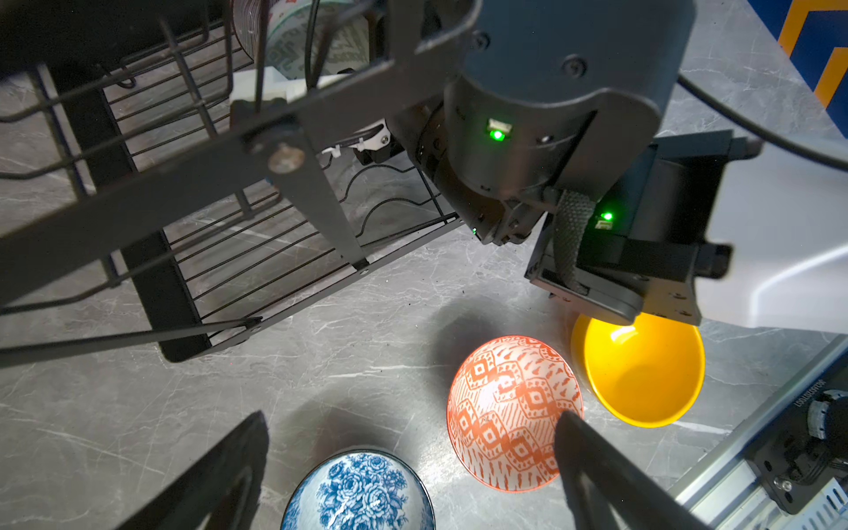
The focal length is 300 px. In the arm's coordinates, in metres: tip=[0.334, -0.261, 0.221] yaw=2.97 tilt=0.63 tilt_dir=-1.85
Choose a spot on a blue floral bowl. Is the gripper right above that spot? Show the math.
Blue floral bowl: pixel (363, 490)
Spot straight below the gripper: (396, 348)
Gap right in the picture ≈ -0.030 m
Gap up in the picture ≈ -0.118 m
Picture right, in the arm's axes = (cos(yaw), sin(yaw)) = (cos(2.97), sin(2.97)) = (-0.985, 0.171)
Picture up, in the arm's axes = (-sin(yaw), cos(yaw)) = (-0.171, -0.985)
Move = gap right × picture right + gap up × picture up = -0.030 × (-0.985, 0.171) + (-0.118) × (-0.171, -0.985) = (0.050, 0.111) m
Target = tip + move = (0.334, -0.261) + (0.050, 0.111) = (0.384, -0.150) m
Distance to move = √(0.050² + 0.111²) = 0.122 m
Lined up (within 0.02 m)? 0.122 ≥ 0.02, so no
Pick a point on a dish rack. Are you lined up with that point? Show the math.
Dish rack: pixel (236, 266)
Spot straight below the gripper: (396, 348)
Gap right in the picture ≈ -0.156 m
Gap up in the picture ≈ 0.076 m
Picture right, in the arm's axes = (cos(yaw), sin(yaw)) = (cos(2.97), sin(2.97)) = (-0.985, 0.171)
Picture up, in the arm's axes = (-sin(yaw), cos(yaw)) = (-0.171, -0.985)
Move = gap right × picture right + gap up × picture up = -0.156 × (-0.985, 0.171) + 0.076 × (-0.171, -0.985) = (0.141, -0.102) m
Target = tip + move = (0.334, -0.261) + (0.141, -0.102) = (0.475, -0.363) m
Distance to move = √(0.141² + (-0.102)²) = 0.174 m
Lined up (within 0.02 m)? 0.174 ≥ 0.02, so no
